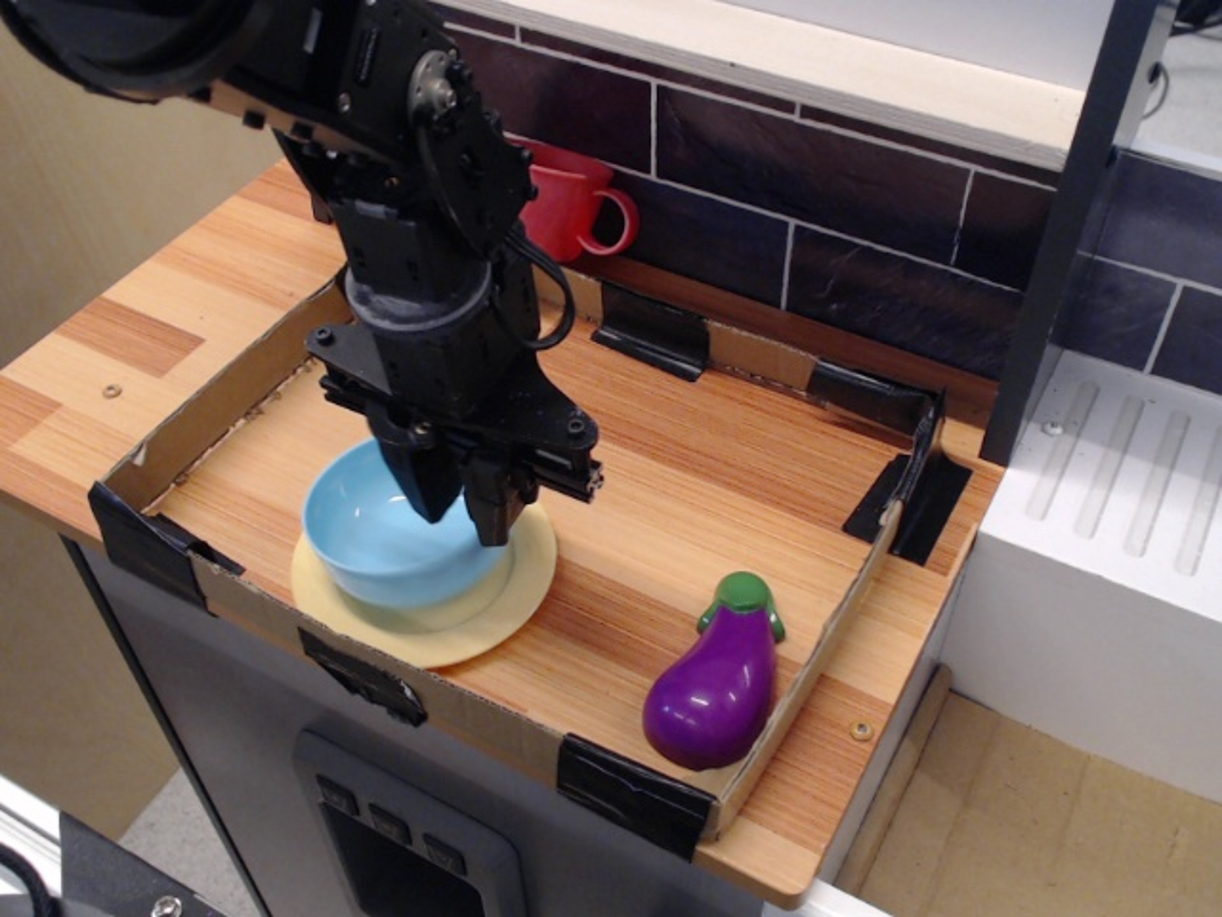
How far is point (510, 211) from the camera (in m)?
0.312
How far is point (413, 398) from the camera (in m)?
0.349
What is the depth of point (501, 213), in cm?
30.7
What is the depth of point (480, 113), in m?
0.279
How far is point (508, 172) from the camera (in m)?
0.305
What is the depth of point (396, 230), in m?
0.290
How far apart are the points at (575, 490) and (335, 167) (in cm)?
12.0
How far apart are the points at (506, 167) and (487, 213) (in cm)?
1.4
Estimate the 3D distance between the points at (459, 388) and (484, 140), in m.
0.077
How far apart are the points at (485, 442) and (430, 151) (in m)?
0.120
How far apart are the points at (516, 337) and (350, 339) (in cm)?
5.5
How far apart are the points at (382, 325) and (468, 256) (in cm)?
2.9
